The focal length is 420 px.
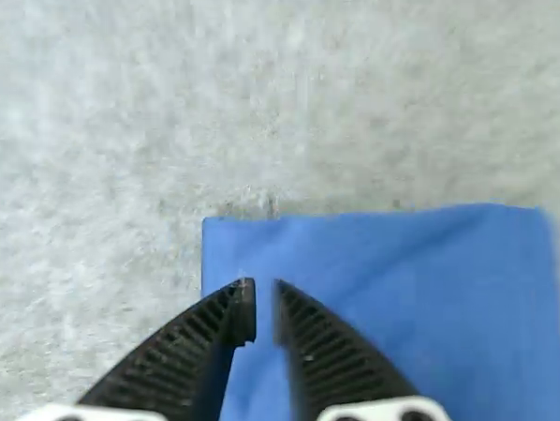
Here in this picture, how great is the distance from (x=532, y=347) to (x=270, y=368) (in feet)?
0.436

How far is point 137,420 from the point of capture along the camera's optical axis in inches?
2.82

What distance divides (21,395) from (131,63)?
174 millimetres

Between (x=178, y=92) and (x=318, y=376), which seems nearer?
(x=318, y=376)

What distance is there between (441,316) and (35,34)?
0.818ft

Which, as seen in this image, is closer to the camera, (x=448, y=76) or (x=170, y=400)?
(x=170, y=400)

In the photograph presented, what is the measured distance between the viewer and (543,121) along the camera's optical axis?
23.2cm

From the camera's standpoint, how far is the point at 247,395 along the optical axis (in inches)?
7.93

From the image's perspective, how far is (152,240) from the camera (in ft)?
0.705

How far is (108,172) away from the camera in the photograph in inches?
8.45

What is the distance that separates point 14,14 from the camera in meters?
0.214

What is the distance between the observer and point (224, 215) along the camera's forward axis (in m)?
0.219

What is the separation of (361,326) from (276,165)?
3.58 inches

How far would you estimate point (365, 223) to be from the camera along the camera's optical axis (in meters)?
0.219

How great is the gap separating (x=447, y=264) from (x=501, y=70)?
0.354 ft

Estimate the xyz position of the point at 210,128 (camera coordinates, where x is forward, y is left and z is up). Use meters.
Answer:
(0.220, 0.036, 0.042)

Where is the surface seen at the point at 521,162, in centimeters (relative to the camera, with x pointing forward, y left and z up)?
(23.1, -12.8, 2.5)

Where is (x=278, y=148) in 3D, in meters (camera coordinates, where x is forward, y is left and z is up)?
(0.222, 0.001, 0.032)

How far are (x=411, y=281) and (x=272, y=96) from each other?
11.8 centimetres

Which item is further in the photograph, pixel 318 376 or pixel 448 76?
pixel 448 76

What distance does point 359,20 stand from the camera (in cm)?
22.7
